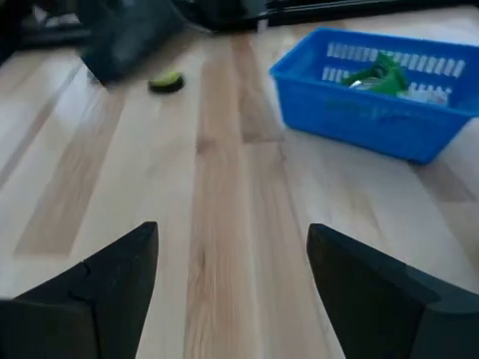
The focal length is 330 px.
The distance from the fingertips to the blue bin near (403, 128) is 20.0 centimetres.
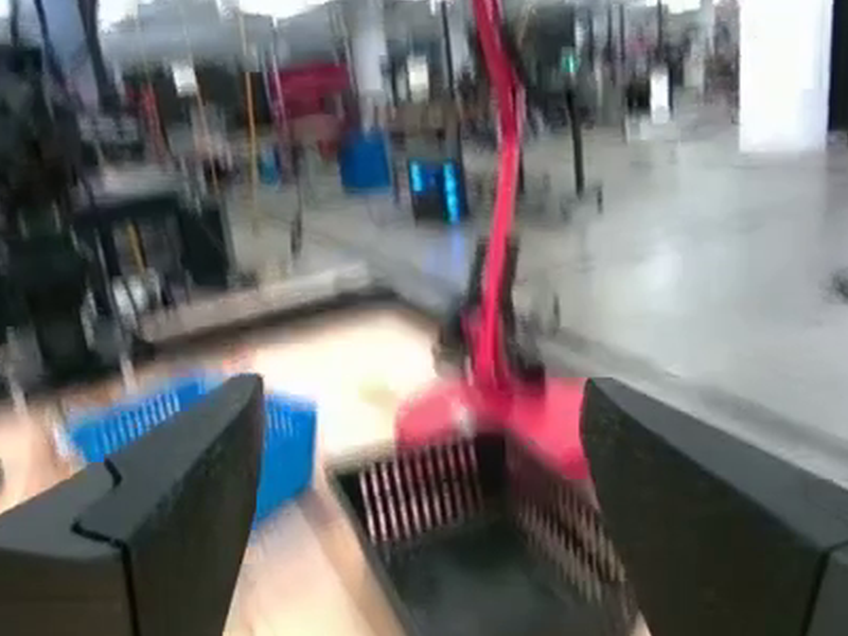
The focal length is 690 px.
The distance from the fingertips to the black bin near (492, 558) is 30.3 centimetres.
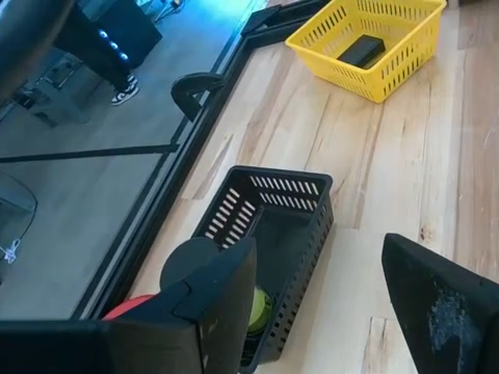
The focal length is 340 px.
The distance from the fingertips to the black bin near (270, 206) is 23.6 centimetres.
